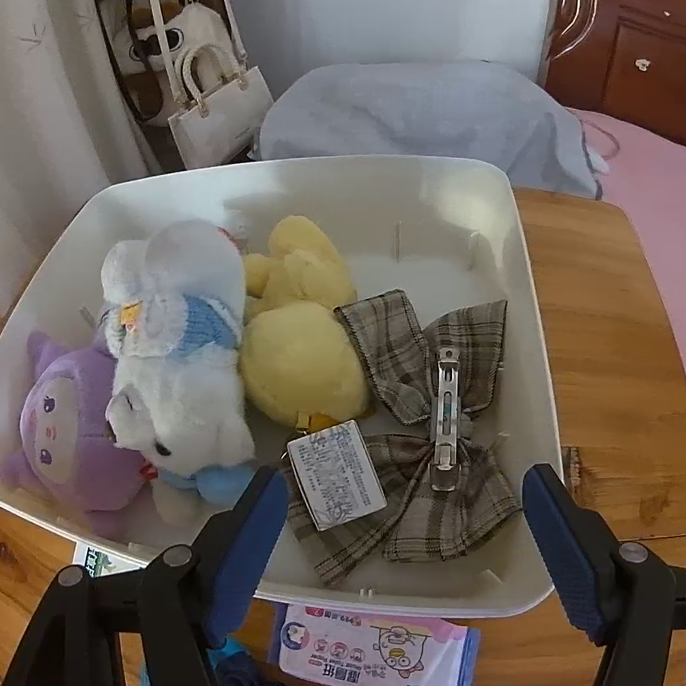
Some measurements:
Does the yellow plush or the tissue packet sit farther from the camera? My answer is the yellow plush.
Quick one: depth of the small printed box (mm)? The small printed box sits about 164 mm away.
For a two-finger grasp, how wide is the small printed box (mm)? It measures about 33 mm.
What depth would a depth sensor at the camera report for the metal clip (mm)? 201 mm.
